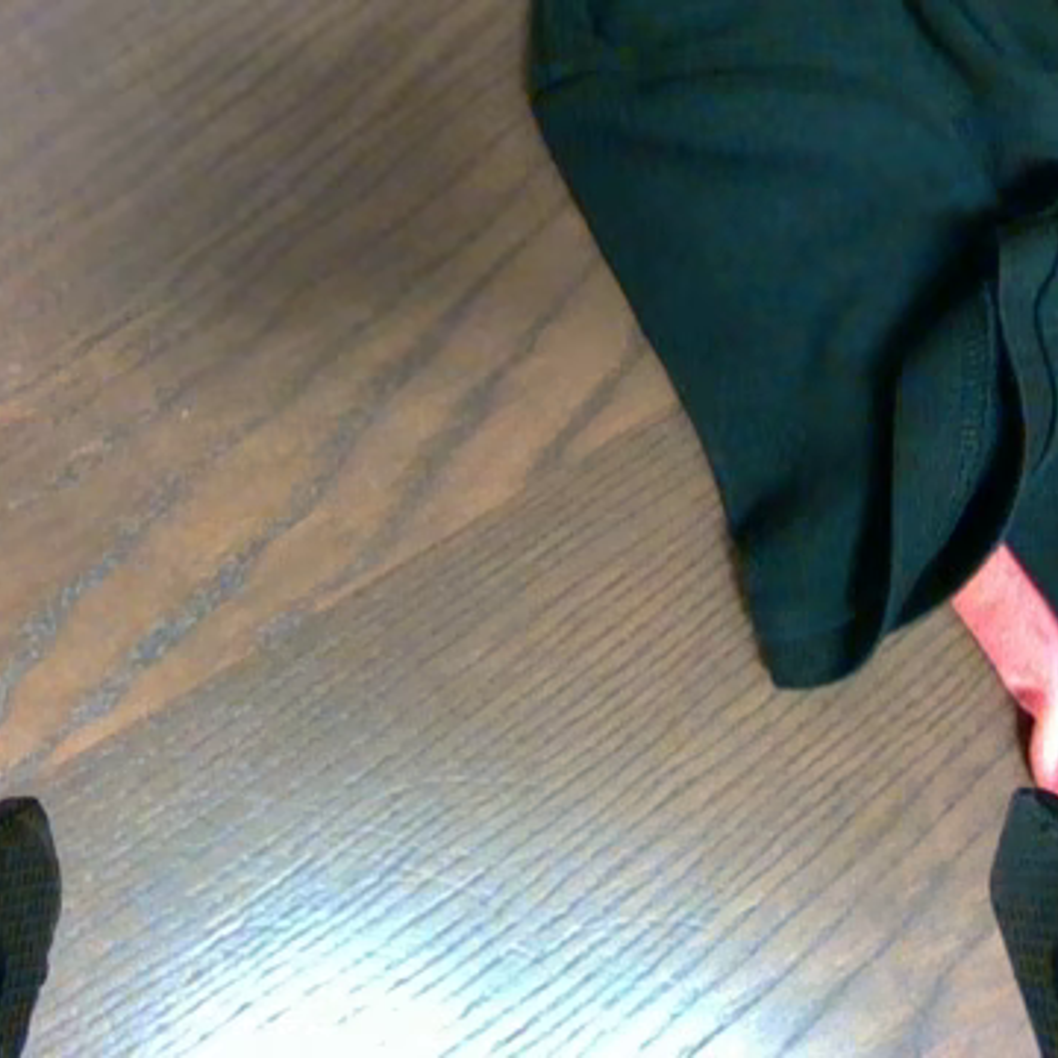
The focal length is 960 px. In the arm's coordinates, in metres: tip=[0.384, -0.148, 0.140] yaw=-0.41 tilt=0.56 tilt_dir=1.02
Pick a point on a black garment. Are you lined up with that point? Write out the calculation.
Black garment: at (1033, 245)
Where the gripper would land: (467, 733)
Gap right in the image ~ 0.138 m
Gap up in the image ~ 0.122 m
Image right, in the arm's axes = (cos(yaw), sin(yaw)) = (cos(-0.41), sin(-0.41)) = (0.917, -0.399)
Image up, in the arm's axes = (-sin(yaw), cos(yaw)) = (0.399, 0.917)
Move = gap right * image right + gap up * image up = 0.138 * (0.917, -0.399) + 0.122 * (0.399, 0.917) = (0.175, 0.057) m
New position = tip + move = (0.384, -0.148) + (0.175, 0.057) = (0.559, -0.091) m
Length of the move = sqrt(0.175**2 + 0.057**2) = 0.184 m
Lined up (within 0.02 m)? 0.184 >= 0.02, so no
